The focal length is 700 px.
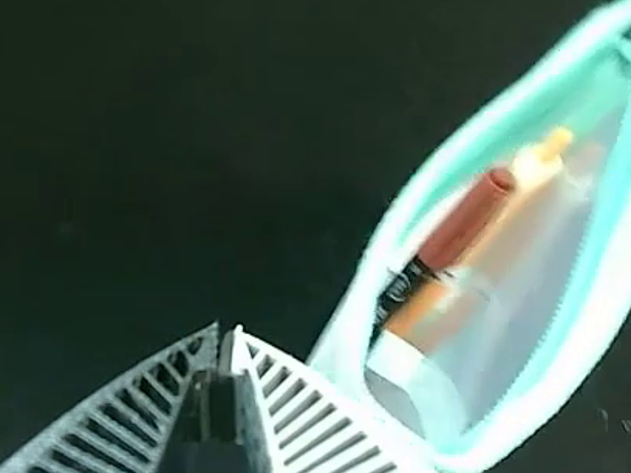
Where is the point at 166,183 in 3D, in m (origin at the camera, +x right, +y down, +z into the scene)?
(-0.081, -0.029, 0.377)

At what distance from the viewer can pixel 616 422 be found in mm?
324

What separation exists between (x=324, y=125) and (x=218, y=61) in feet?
0.24

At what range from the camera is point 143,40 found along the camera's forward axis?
1.346 ft

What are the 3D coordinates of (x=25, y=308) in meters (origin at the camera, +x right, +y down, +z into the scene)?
(-0.150, 0.037, 0.355)

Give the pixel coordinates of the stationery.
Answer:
(472, 224)

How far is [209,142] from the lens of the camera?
38.5 centimetres

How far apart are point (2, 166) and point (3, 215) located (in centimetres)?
3.1

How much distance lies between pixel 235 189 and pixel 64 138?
10.4 centimetres

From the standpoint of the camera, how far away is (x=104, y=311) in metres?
0.35

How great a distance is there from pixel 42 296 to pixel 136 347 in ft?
0.19

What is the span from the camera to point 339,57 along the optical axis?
39.9 cm

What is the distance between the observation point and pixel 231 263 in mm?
361

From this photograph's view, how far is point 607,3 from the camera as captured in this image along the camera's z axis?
0.40 meters

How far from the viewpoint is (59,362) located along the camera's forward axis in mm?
346
